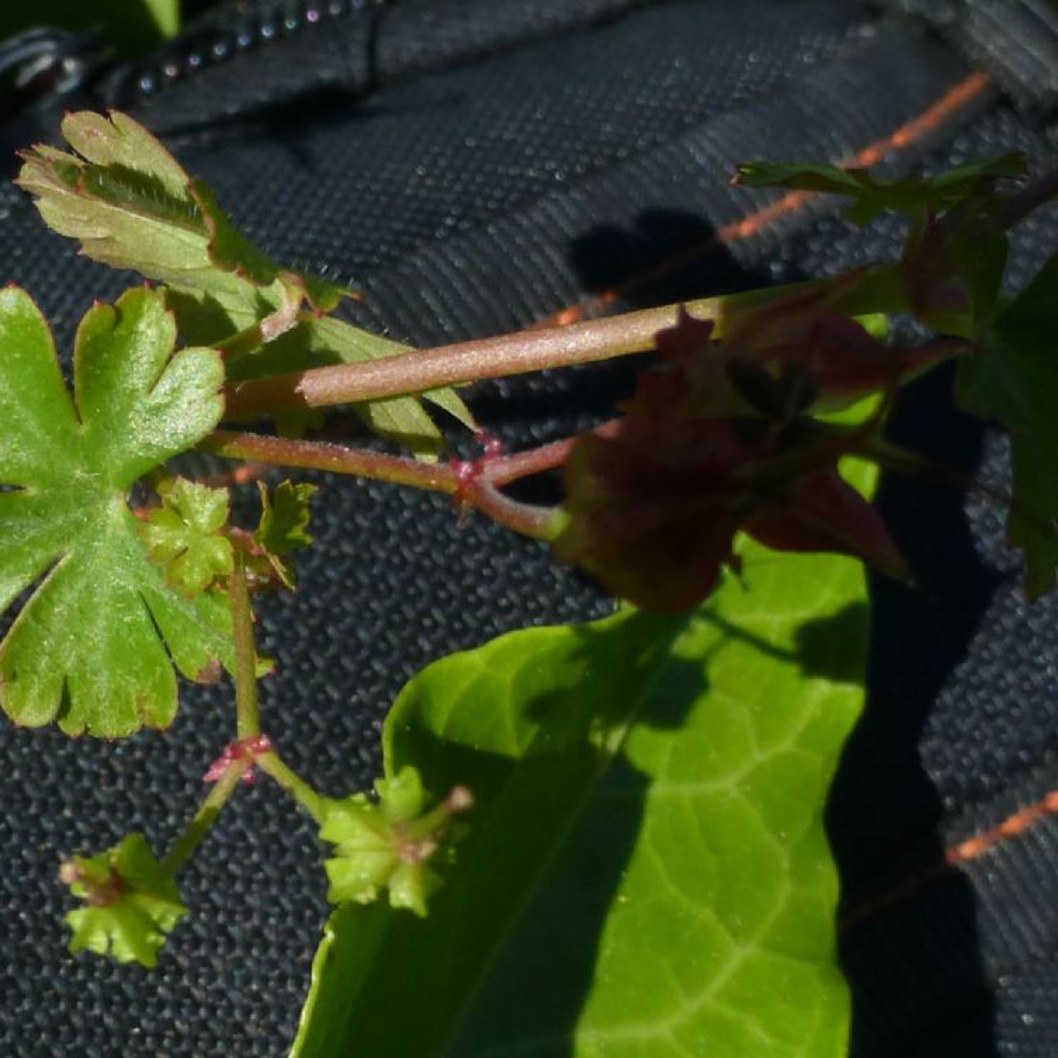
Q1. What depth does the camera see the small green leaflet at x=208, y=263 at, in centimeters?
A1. 12 centimeters

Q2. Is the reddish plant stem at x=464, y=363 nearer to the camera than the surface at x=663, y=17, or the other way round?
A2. the reddish plant stem at x=464, y=363

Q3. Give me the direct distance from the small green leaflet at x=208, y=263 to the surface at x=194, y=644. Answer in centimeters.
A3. 2 centimeters

